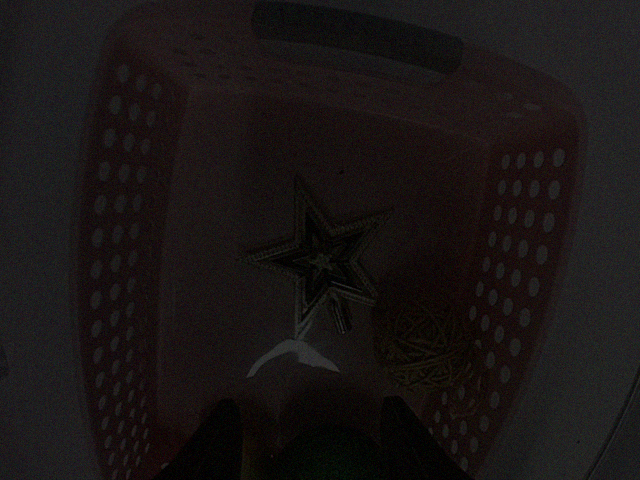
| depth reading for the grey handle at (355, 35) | 10.8 cm |
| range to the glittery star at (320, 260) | 19.8 cm |
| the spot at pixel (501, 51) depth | 18.1 cm |
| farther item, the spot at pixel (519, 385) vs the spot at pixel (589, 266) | The spot at pixel (589, 266) |
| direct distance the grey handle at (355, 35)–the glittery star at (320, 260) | 12.4 cm |
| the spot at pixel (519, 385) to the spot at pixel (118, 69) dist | 22.8 cm |
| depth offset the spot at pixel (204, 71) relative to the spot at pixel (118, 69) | 4.2 cm |
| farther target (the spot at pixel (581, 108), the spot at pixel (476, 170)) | The spot at pixel (476, 170) |
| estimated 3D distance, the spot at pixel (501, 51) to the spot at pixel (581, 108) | 10.3 cm |
